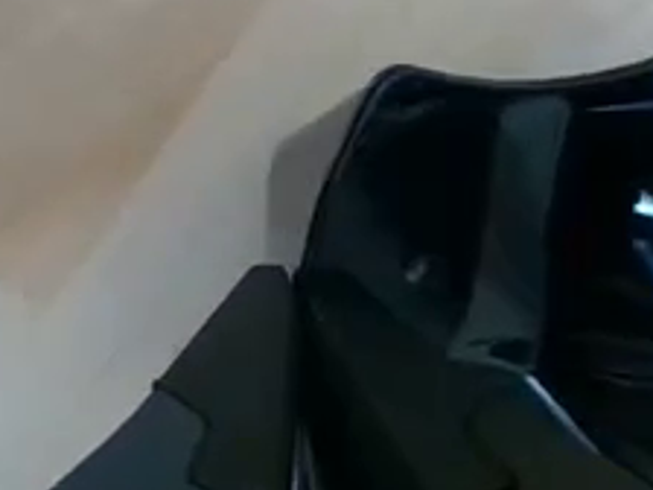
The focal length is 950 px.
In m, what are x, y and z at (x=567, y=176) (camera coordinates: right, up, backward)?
(0.034, 0.010, -0.140)

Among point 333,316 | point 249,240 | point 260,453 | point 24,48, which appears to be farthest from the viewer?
point 249,240

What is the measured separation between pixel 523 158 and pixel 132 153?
0.182 feet

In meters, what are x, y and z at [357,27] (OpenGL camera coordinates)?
(0.004, 0.033, -0.142)

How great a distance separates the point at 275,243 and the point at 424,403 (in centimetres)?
7.7

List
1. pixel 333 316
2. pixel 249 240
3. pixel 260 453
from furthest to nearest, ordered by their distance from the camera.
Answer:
pixel 249 240 > pixel 333 316 > pixel 260 453

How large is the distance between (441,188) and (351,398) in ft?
0.194

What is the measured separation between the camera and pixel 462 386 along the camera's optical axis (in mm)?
78

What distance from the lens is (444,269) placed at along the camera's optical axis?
0.137 meters

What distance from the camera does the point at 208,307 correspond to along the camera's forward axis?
14.8 cm

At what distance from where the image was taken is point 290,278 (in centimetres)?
10.3

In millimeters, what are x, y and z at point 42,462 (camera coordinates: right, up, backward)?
(-44, -33, -144)

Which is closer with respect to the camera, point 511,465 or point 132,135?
point 511,465

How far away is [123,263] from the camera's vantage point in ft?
0.452

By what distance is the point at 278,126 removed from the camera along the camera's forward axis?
0.142 m

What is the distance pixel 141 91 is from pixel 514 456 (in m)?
0.080

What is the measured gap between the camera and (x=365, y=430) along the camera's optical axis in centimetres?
7.6

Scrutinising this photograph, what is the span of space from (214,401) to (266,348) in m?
0.011

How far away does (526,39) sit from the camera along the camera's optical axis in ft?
0.522

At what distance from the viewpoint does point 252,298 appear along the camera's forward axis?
0.095m

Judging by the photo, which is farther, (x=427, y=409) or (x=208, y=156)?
(x=208, y=156)

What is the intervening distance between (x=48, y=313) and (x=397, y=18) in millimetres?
69
